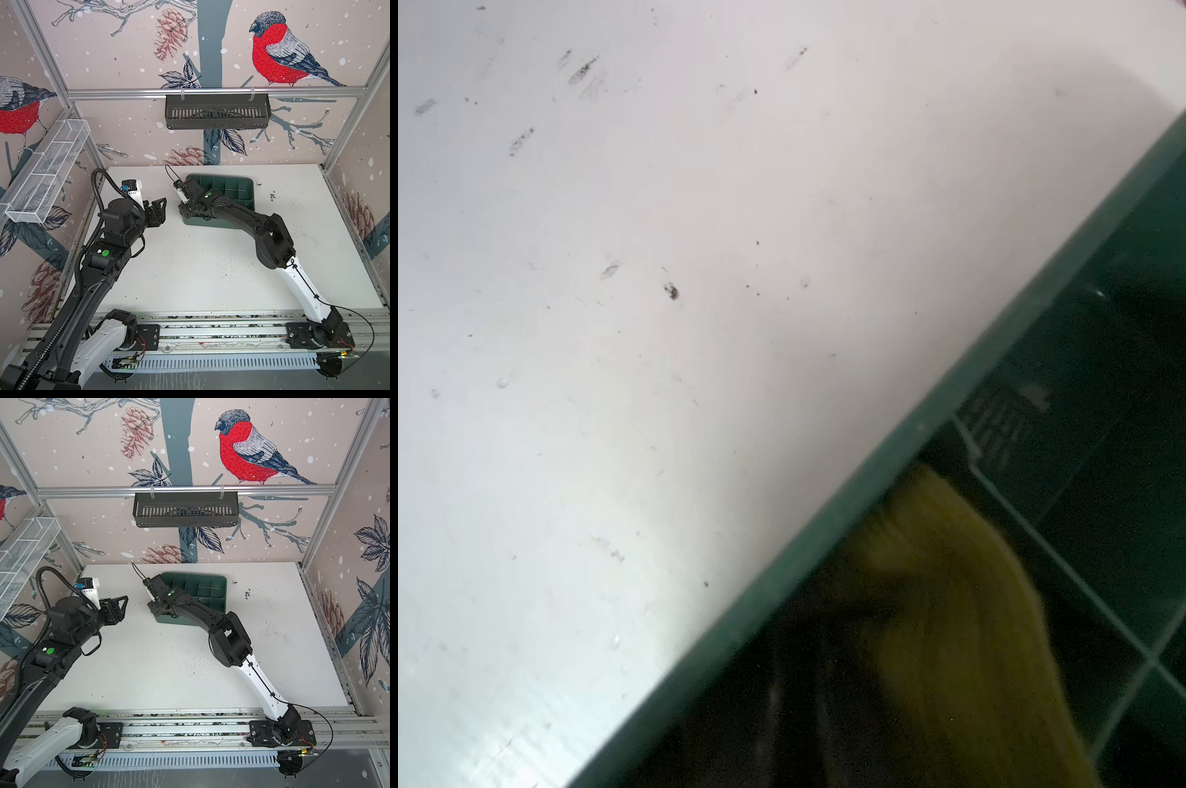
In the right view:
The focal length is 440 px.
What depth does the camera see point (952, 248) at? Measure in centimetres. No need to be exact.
about 17 centimetres
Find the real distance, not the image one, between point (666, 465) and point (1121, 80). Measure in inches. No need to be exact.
about 10 inches
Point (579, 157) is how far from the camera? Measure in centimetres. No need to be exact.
about 17 centimetres
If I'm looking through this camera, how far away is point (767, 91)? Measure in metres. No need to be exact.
about 0.18 metres
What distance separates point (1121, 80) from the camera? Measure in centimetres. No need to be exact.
about 20 centimetres
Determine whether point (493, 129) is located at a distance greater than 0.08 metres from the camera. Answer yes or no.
yes
